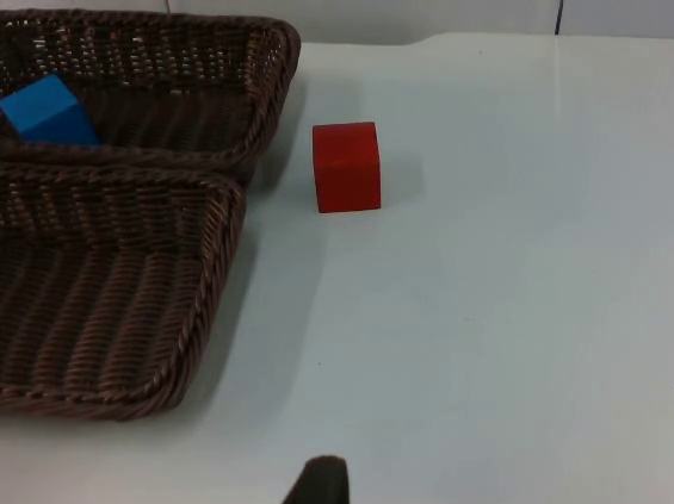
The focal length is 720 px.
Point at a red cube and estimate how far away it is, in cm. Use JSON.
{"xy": [347, 165], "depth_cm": 54.0}
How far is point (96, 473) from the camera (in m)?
0.434
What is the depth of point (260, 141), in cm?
53.3
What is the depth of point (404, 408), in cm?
45.6
